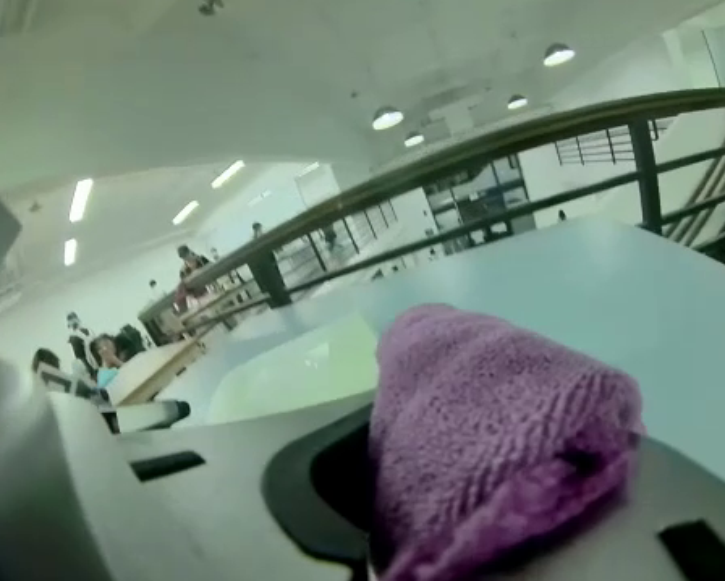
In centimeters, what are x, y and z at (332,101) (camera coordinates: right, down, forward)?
(-72.8, -350.0, 390.5)

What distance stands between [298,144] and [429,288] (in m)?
4.277

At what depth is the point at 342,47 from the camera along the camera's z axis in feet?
8.605

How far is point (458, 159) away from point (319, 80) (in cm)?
413.4

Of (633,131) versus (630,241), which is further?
(633,131)

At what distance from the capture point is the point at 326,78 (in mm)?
3229

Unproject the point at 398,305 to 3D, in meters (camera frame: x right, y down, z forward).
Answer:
(0.073, 0.030, 0.497)

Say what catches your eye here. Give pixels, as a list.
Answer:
- cloth (494, 431)

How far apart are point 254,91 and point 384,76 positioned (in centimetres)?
231.7

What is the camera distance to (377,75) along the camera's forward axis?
11.212ft

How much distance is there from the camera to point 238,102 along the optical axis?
2.574 m

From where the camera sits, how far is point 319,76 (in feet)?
10.338

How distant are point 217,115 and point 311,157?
1956 mm

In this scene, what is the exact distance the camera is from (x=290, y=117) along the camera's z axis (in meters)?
3.436

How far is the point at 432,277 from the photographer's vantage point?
0.542 metres

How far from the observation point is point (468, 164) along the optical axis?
0.595 metres

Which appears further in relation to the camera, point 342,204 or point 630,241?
point 342,204
